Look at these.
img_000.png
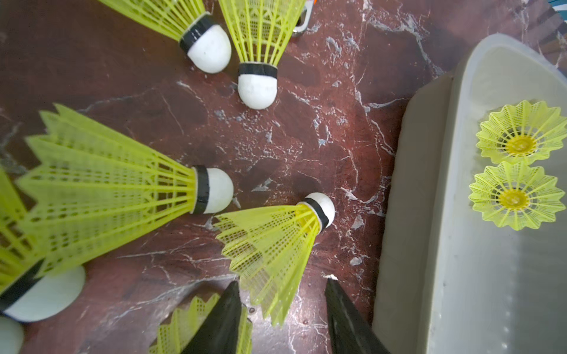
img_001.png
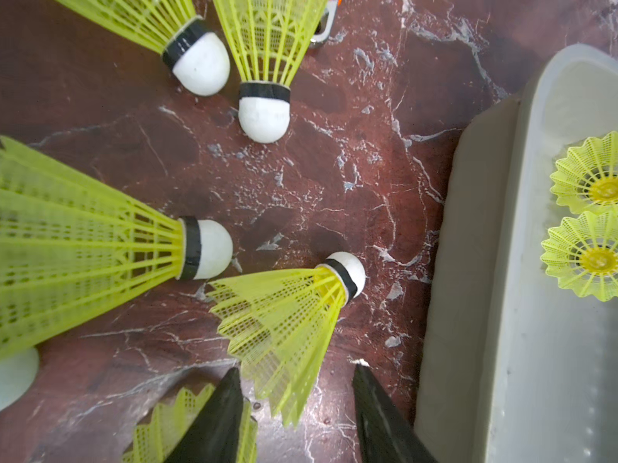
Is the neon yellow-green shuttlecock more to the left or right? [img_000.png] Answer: right
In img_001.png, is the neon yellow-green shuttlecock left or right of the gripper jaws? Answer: right
